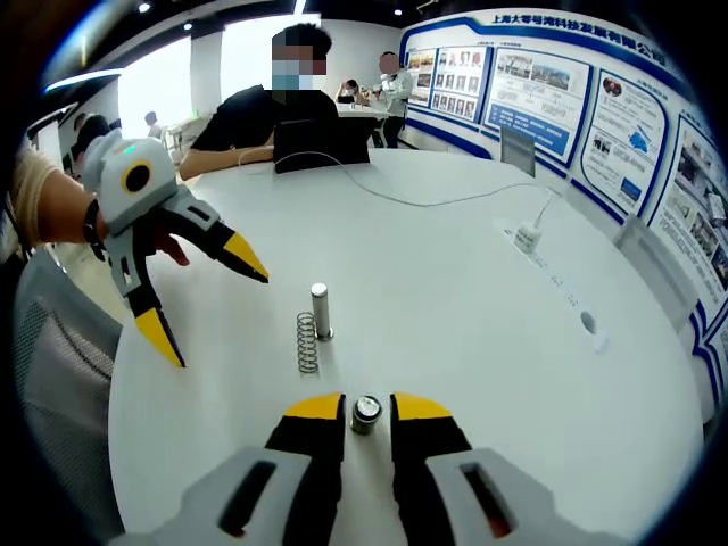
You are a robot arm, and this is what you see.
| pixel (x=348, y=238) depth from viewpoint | 30.4 centimeters |
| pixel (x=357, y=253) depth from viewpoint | 28.4 centimeters |
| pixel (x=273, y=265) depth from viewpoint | 25.8 centimeters |
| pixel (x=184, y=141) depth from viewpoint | 277.0 centimeters |
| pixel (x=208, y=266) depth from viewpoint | 24.8 centimeters |
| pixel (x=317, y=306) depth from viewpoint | 16.8 centimeters |
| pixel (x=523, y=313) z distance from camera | 23.7 centimeters |
